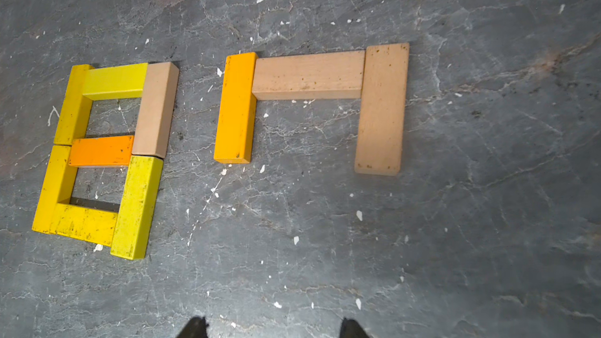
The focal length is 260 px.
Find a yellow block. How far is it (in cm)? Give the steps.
Pixel: (144, 170)
Edge pixels: (120, 203), (153, 210)
Size in the image = sqrt((153 - 120)^2 + (210 - 203)^2) = 34 px
Real size: about 3.2 cm
Depth = focal length * real size / size in the image = 260 * 3.2 / 34 = 24.5 cm
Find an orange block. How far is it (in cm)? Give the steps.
Pixel: (97, 152)
Edge pixels: (101, 137), (101, 167)
Size in the image = 167 - 137 = 30 px
Real size: about 3.0 cm
Depth = focal length * real size / size in the image = 260 * 3.0 / 30 = 26.0 cm
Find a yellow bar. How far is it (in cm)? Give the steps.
Pixel: (115, 82)
Edge pixels: (113, 66), (117, 98)
Size in the image = sqrt((117 - 113)^2 + (98 - 66)^2) = 32 px
Real size: about 3.4 cm
Depth = focal length * real size / size in the image = 260 * 3.4 / 32 = 27.6 cm
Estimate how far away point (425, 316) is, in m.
0.171
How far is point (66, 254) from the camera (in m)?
0.285
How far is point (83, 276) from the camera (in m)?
0.271
